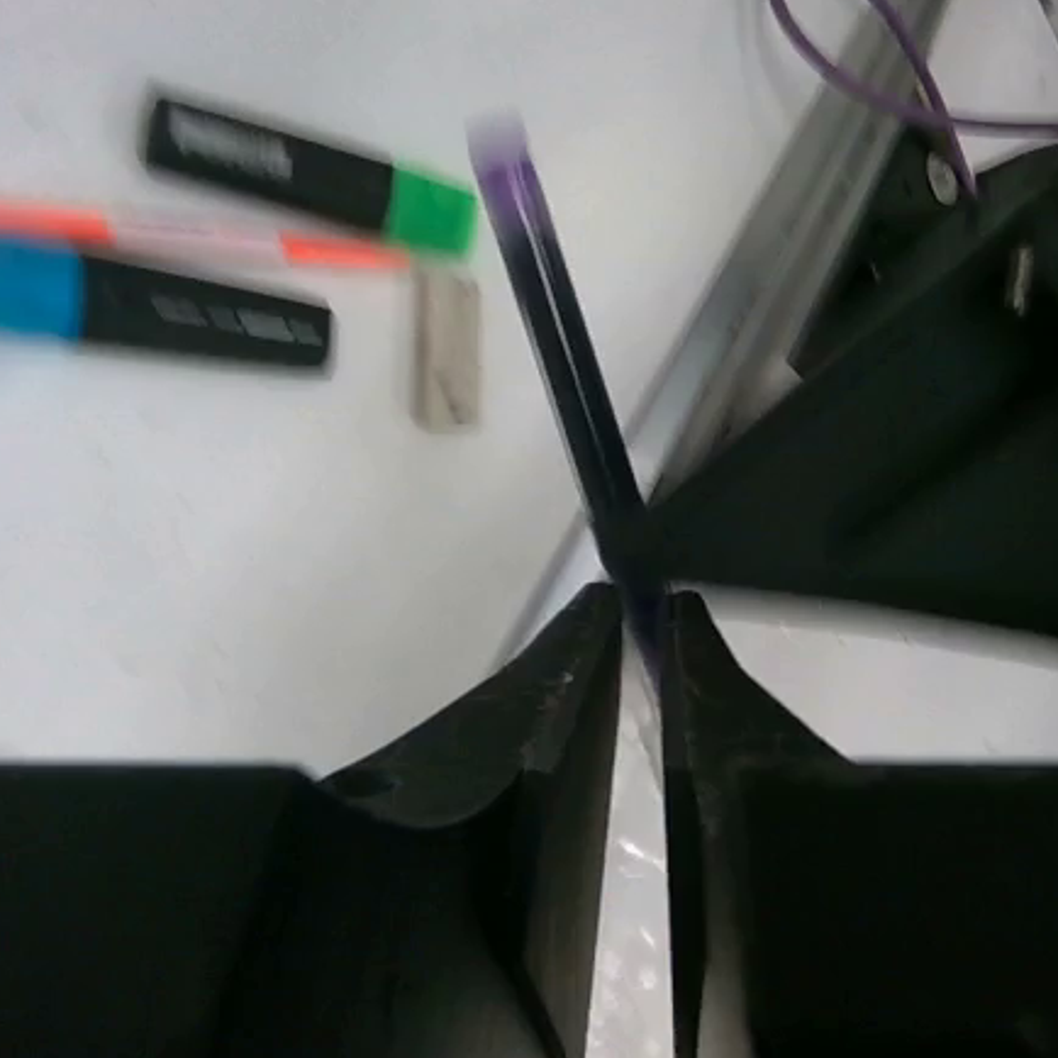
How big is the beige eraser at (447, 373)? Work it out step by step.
Actual size ~ 5.7 cm
Endpoints: (447, 269), (447, 430)
Size in pixels = 430 - 269 = 161 px
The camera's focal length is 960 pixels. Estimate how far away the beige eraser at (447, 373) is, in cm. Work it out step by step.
Depth = focal length * actual size / size in pixels = 960 * 5.7 / 161 = 34.0 cm
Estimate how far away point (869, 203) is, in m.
0.51
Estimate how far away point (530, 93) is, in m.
0.37
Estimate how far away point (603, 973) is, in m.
0.38
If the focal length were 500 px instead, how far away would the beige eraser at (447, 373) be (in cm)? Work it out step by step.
Depth = focal length * actual size / size in pixels = 500 * 5.7 / 161 = 17.7 cm
